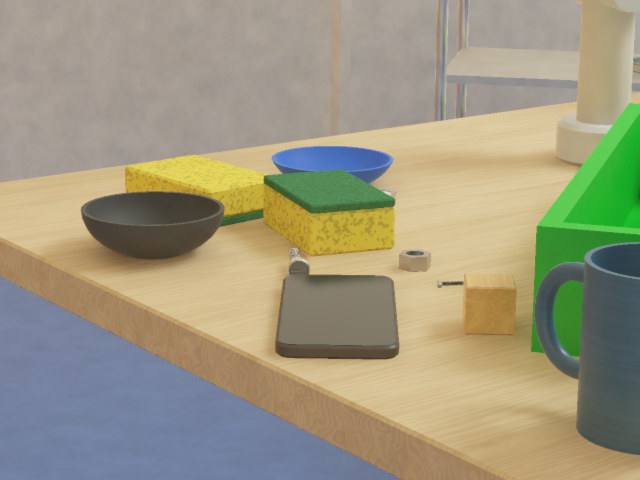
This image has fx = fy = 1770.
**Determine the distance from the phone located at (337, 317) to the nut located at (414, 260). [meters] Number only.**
0.14

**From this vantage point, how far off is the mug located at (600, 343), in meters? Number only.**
0.87

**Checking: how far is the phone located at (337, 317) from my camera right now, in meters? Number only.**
1.05

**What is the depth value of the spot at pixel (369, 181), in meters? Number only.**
1.39

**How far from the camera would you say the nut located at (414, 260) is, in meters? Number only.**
1.18

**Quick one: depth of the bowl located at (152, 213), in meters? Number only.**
1.26

